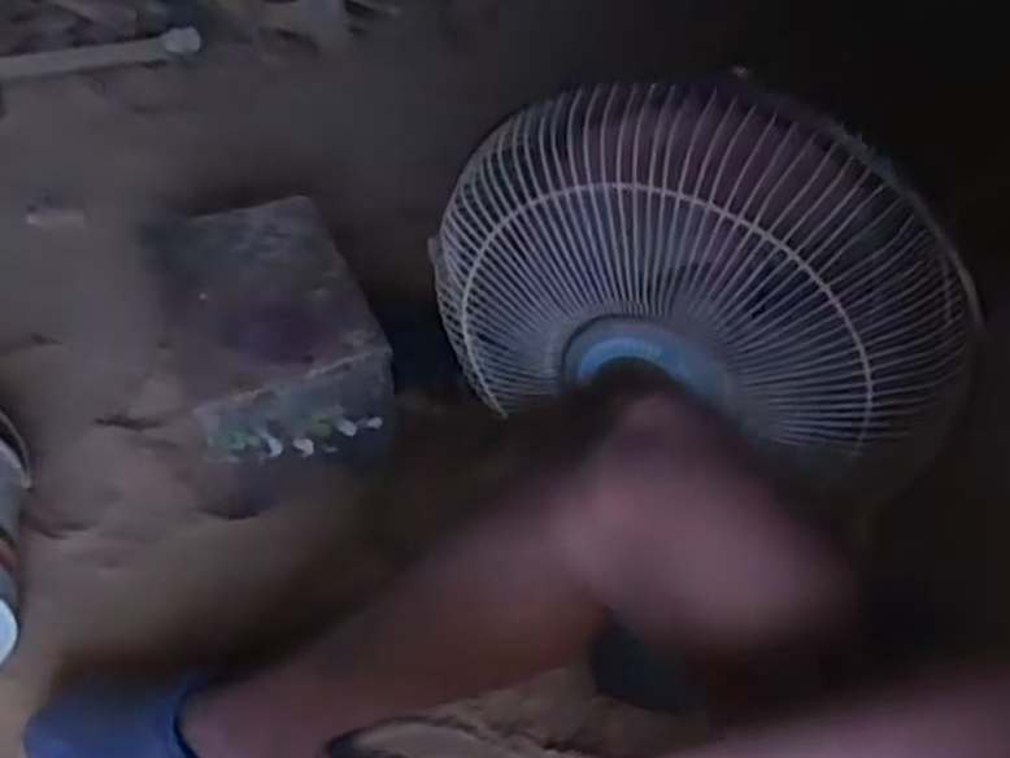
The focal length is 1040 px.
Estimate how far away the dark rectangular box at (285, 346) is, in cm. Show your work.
Opposite edges: (252, 206), (303, 458)
Real size ~ 27.4 cm
Size in pixels = sqrt((303 - 252)**2 + (458 - 206)**2) = 257 px
Distance from the camera = focal length * real size / size in pixels = 1040 * 27.4 / 257 = 110.9 cm
